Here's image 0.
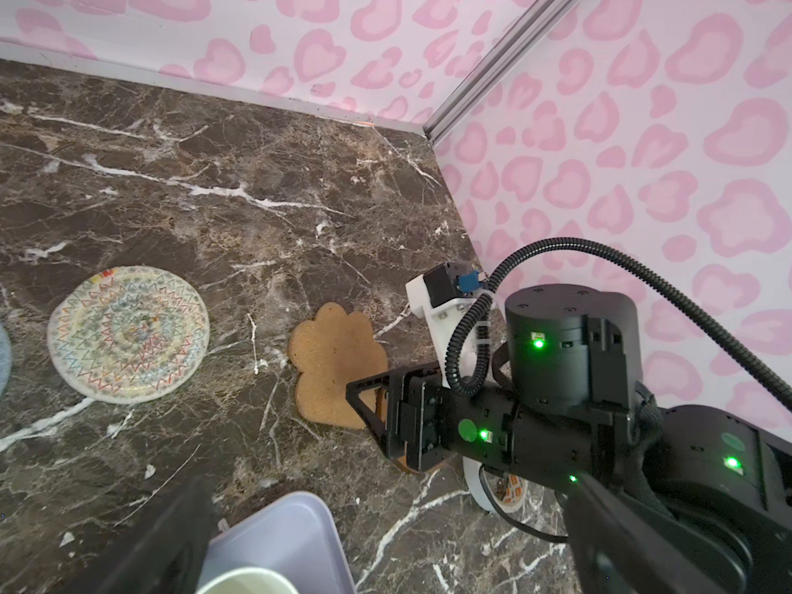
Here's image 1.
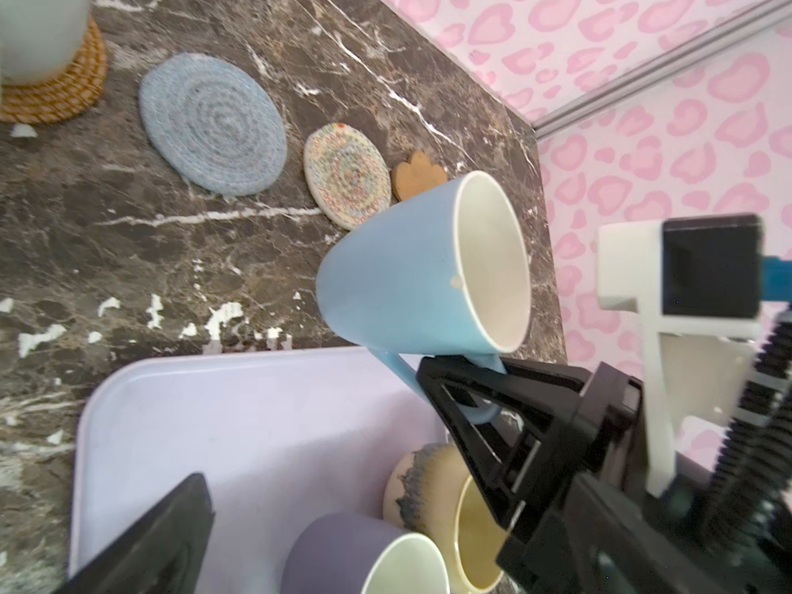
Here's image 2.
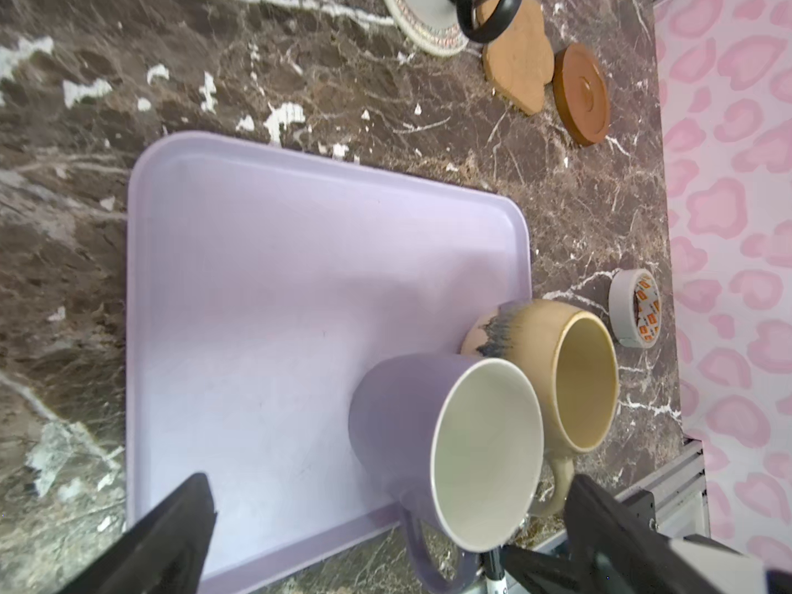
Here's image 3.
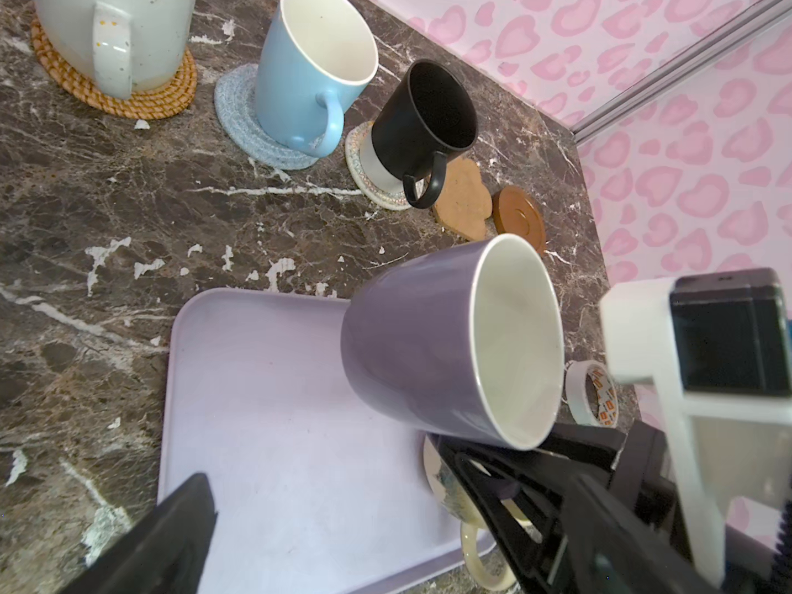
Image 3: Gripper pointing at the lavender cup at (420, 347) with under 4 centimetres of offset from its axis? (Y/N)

Y

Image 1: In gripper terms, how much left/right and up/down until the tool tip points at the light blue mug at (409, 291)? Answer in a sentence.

Go 1.2 centimetres right and 1.0 centimetres up.

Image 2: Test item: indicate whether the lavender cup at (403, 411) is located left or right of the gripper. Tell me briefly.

Confirmed: right.

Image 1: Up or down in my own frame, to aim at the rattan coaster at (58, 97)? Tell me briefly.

Up, in the image.

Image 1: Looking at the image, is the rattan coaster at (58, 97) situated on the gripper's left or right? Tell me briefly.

left

